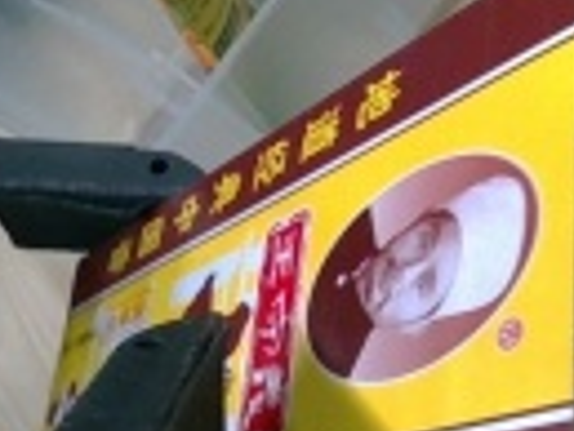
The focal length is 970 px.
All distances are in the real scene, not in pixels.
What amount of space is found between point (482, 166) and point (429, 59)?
1.9 cm

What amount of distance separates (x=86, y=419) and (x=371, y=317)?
36mm

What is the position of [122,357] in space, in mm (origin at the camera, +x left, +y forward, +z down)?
(15, 88, 13)

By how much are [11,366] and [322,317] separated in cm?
28.1

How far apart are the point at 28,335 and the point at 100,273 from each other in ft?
0.717

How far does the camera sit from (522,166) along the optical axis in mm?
92

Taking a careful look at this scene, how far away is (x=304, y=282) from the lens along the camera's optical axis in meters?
0.114

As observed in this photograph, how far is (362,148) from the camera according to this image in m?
0.114

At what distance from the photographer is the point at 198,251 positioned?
13.9 centimetres

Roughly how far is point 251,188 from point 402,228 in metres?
0.035

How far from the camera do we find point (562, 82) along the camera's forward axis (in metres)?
0.091

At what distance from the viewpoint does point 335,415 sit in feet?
0.331

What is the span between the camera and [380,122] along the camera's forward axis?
0.372 ft

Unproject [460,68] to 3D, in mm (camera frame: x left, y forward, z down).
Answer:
(-19, 104, -16)

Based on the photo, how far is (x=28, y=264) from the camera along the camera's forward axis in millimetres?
403

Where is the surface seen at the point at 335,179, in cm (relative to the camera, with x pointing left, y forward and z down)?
(-0.6, 11.7, -0.4)

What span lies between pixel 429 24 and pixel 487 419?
0.225m

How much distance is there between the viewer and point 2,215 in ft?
0.549
